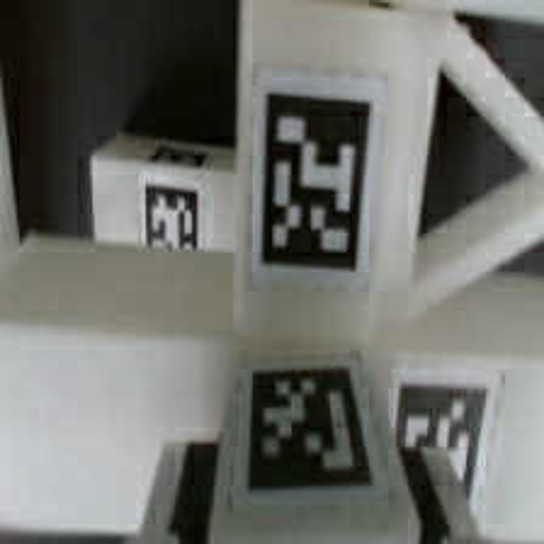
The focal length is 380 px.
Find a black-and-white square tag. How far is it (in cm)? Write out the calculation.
Pixel: (316, 139)
Edge pixels: (252, 176), (373, 183)
Size in the image = √((373 - 252)² + (183 - 176)²) = 121 px
Real size ≈ 2.4 cm
Depth = focal length × real size / size in the image = 380 × 2.4 / 121 = 7.5 cm
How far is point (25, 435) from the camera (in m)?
0.088
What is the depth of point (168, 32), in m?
0.163
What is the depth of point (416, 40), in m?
0.072
